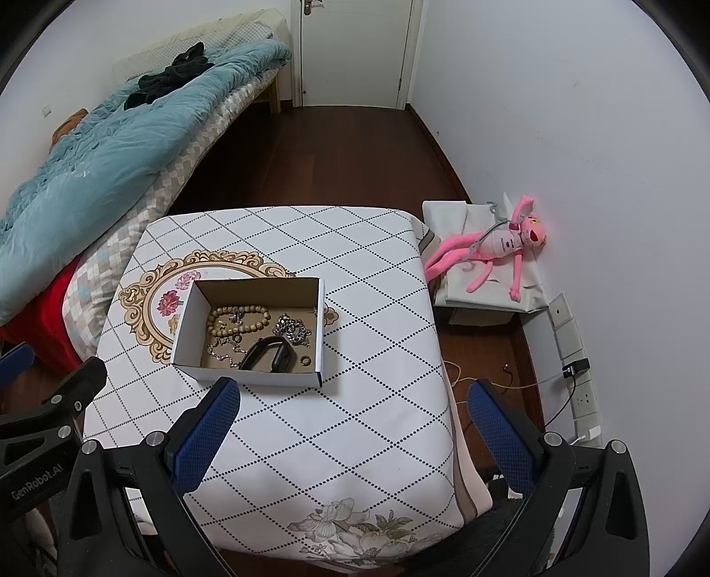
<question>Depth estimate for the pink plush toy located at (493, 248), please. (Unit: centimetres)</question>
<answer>76.3 centimetres</answer>
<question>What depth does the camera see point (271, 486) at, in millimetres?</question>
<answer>265 millimetres</answer>
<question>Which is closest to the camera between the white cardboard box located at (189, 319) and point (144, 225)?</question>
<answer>the white cardboard box located at (189, 319)</answer>
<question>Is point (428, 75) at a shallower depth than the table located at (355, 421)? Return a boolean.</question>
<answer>false</answer>
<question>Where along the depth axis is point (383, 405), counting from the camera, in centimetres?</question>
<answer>32.9 centimetres</answer>
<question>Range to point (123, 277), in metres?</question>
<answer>0.398 metres</answer>
